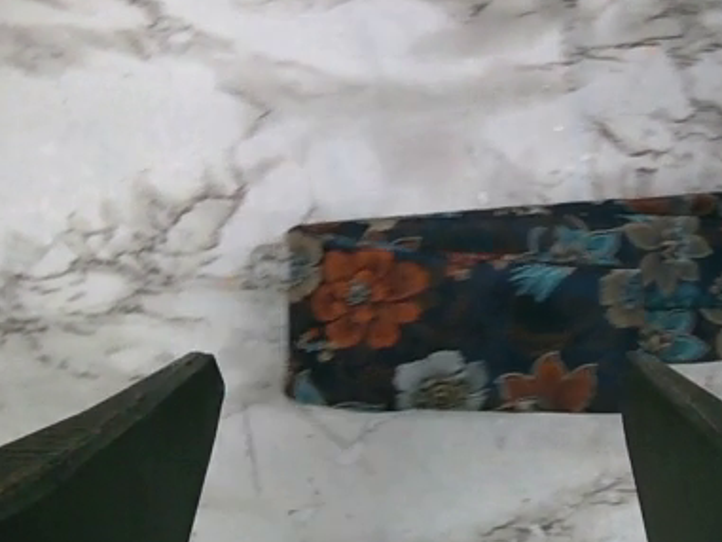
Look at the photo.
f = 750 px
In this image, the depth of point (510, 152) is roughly 10 inches.
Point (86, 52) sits 10 inches from the camera.
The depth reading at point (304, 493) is 10 inches.
